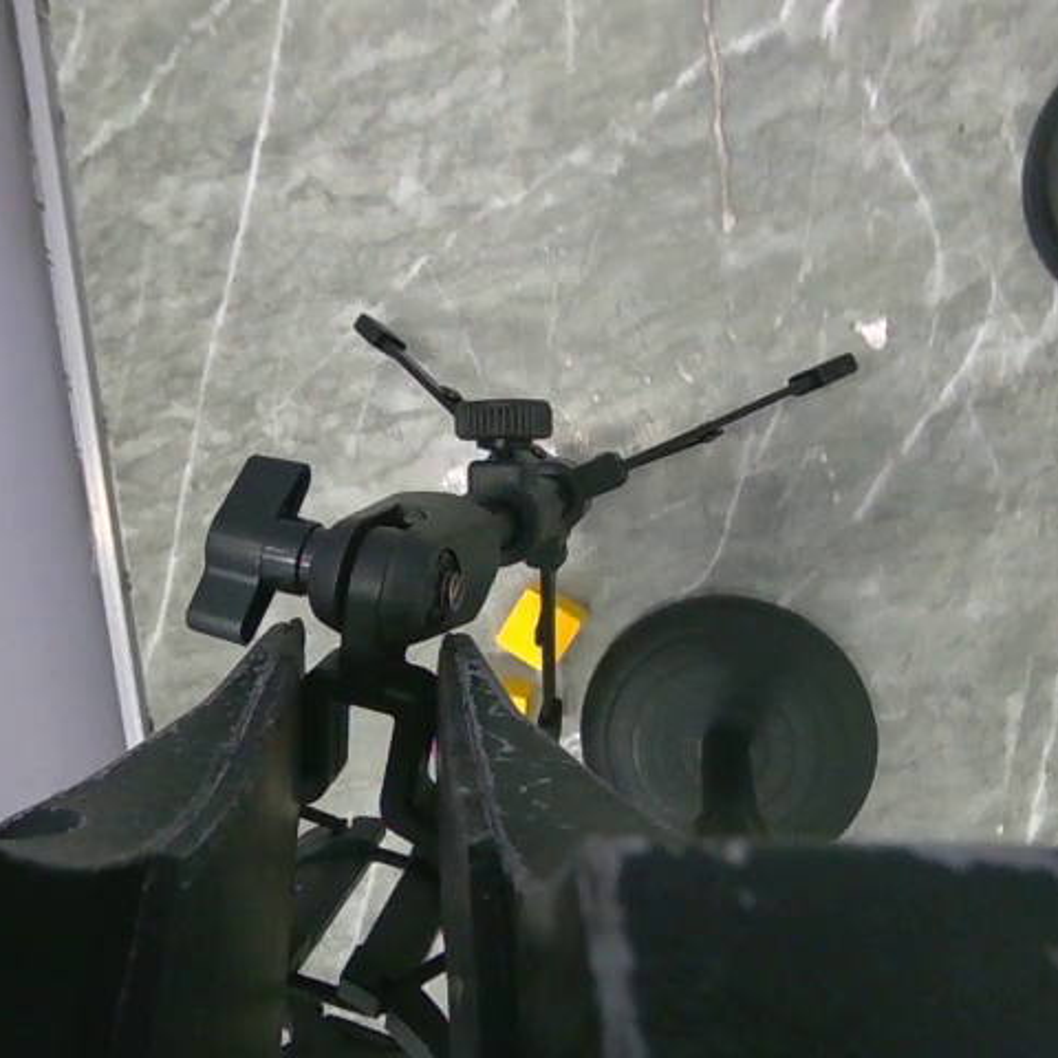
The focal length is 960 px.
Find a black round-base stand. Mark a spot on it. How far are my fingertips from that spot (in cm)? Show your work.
Where the fingertips would meet: at (379, 647), depth ~ 14.9 cm
Black round-base stand: at (728, 715), depth ~ 35.8 cm
Forward = object depth - fingertip depth = 35.8 - 14.9 = 20.9 cm
Right of the fingertips ~ 12.3 cm
Down from the fingertips ~ 5.0 cm
Straight-line distance = sqrt(forward**2 + right**2 + down**2) = sqrt(20.9**2 + 12.3**2 + 5.0**2) = 24.8 cm
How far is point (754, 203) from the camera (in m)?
0.356
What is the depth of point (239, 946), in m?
0.088
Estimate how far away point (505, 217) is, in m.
0.381
